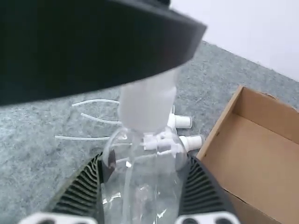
**Question:** Which of the point at (279, 10) or the point at (160, 149) is the shorter distance from the camera? Answer in a sentence.
**Answer:** That's the point at (160, 149).

**Question:** Estimate depth: the point at (216, 109). (Unit: meters) Answer in a sentence.
**Answer:** Its depth is about 0.311 m.

**Question:** Depth of the point at (138, 130) from the viewer, in meters? Tell me briefly.
**Answer:** Maybe 0.103 m.

**Question:** How far does the camera sit from the point at (240, 184), in meters? Tell me briefly.
**Answer:** Looks like 0.242 m.

**Question:** need distance the point at (160, 149) to the point at (240, 184)
(Unit: meters) Tell me briefly.
**Answer:** Looks like 0.177 m.

**Question:** which one is more distant the point at (30, 192) or the point at (129, 117)
Answer in a sentence.
**Answer:** The point at (30, 192) sits farther back.

